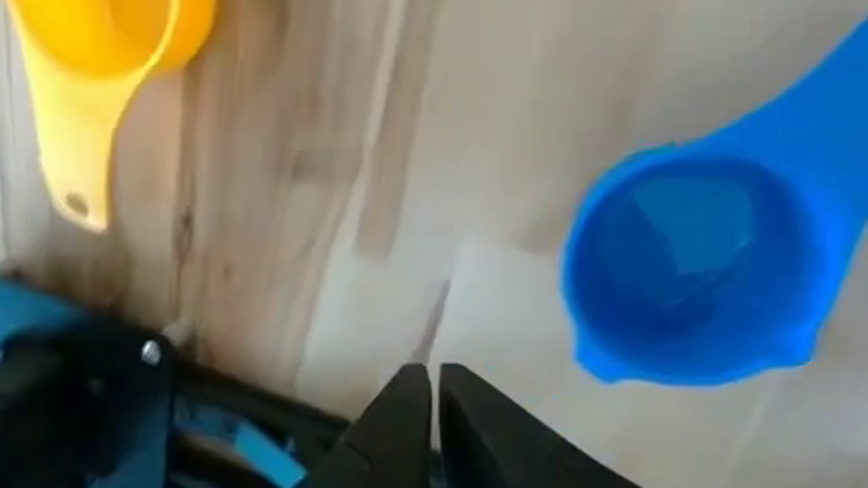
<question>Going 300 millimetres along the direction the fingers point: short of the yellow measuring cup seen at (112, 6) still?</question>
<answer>No</answer>
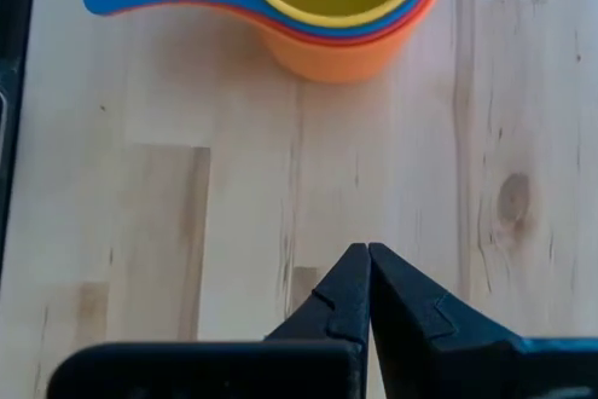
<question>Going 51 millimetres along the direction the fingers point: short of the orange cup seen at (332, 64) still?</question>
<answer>Yes</answer>
